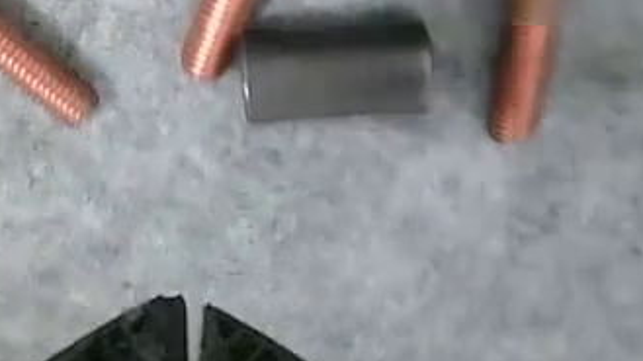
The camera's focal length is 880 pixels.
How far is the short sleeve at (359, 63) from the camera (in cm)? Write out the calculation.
True span: about 3.5 cm
Edges: (243, 70), (433, 60)
Span in the image = sqrt((433 - 243)^2 + (70 - 60)^2) = 190 px
Distance = focal length * true span / span in the image = 880 * 3.5 / 190 = 16.2 cm
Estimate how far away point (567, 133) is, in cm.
18.0
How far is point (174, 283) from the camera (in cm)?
20.2
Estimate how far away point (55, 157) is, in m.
0.188
